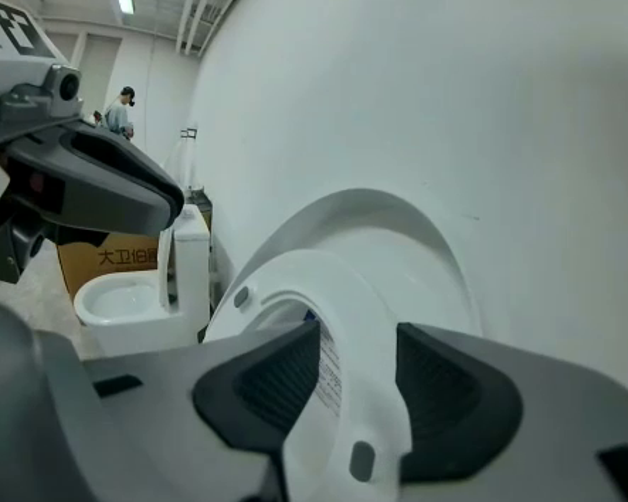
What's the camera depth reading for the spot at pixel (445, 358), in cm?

7.0cm, roughly.

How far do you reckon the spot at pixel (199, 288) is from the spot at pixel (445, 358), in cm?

Close to 88.4cm.

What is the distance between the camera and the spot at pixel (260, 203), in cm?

Its depth is about 57.3cm.

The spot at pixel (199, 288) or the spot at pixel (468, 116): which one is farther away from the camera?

I'd go with the spot at pixel (199, 288).

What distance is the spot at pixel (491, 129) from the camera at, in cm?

14.1cm or so.

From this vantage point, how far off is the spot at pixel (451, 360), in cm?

That's 6.6cm.

